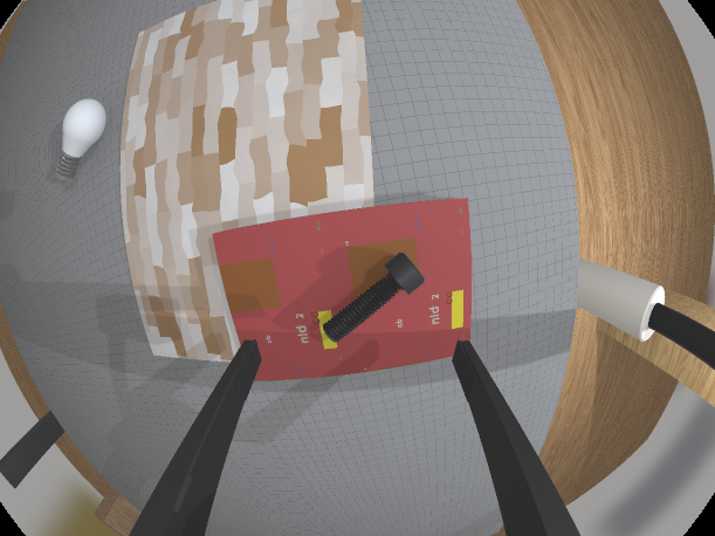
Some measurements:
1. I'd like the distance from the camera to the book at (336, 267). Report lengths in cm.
Relative to the camera, the book at (336, 267) sits at a depth of 17.6 cm.
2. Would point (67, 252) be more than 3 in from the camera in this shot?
yes
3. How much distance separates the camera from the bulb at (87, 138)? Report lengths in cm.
The distance between the lens and the bulb at (87, 138) is 12.4 cm.
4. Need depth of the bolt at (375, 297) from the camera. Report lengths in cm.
The bolt at (375, 297) lies at roughly 16.3 cm from the camera.
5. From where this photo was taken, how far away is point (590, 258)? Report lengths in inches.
From the viewpoint of this photo, point (590, 258) is 35.8 in away.
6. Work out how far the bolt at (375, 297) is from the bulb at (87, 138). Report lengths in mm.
As the crow flies, the bolt at (375, 297) to the bulb at (87, 138) is 285 mm.
